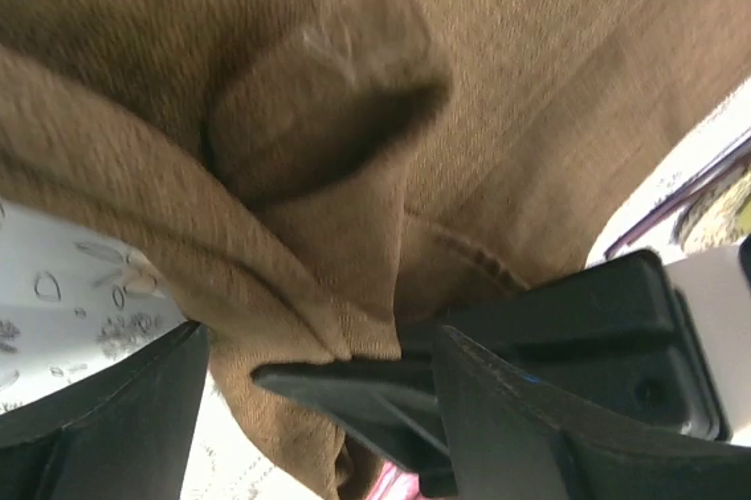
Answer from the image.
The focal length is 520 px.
In 3D, how far are the fingertips from the napkin @ <505, 83>?
A. 202 millimetres
B. 440 millimetres
C. 959 millimetres
D. 93 millimetres
D. 93 millimetres
